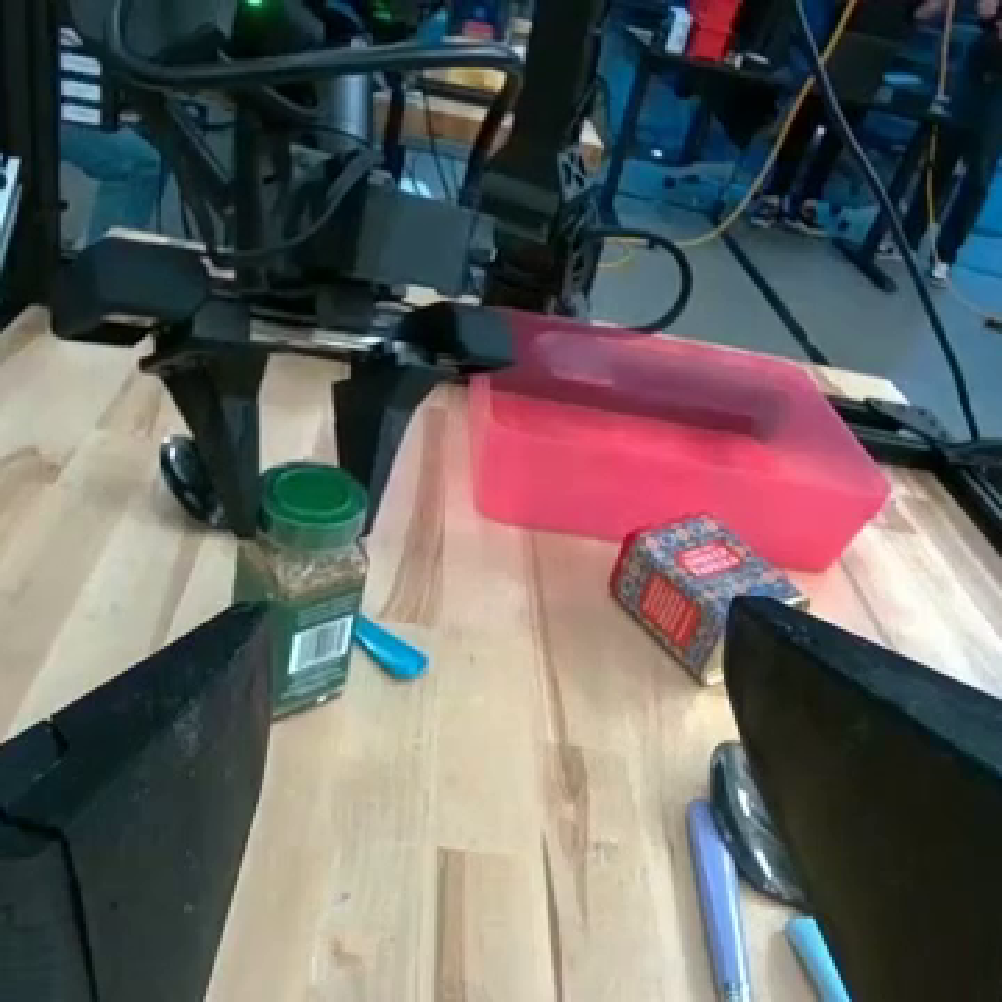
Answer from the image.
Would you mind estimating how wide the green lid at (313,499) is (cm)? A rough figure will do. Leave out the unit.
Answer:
4
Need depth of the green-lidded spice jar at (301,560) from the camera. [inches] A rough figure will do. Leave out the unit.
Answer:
14
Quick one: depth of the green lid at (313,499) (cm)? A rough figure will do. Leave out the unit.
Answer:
35
